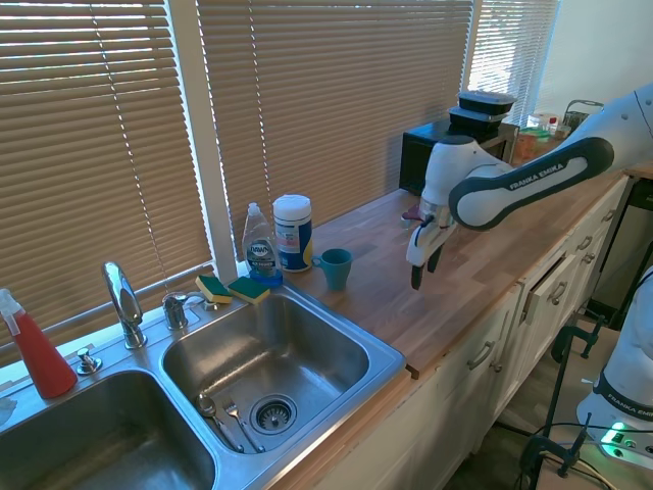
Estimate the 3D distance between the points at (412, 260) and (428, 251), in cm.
4.3
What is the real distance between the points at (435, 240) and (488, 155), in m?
0.21
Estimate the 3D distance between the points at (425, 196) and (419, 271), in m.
0.17
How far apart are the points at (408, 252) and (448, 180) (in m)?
0.17
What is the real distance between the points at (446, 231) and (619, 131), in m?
0.39
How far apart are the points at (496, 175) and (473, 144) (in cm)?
8.2
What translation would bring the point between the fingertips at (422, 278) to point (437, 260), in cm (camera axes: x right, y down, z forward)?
3.6, -4.2, 0.3
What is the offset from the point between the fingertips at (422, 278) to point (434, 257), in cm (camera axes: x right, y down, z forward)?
2.8, -5.0, 0.4
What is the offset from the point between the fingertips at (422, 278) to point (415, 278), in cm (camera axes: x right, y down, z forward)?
-2.9, -0.4, -5.4
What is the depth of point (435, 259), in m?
1.00
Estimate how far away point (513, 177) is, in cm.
68.0
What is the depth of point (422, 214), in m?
0.88
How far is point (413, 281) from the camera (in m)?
0.96
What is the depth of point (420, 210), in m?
0.89
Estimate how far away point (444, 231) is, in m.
0.93
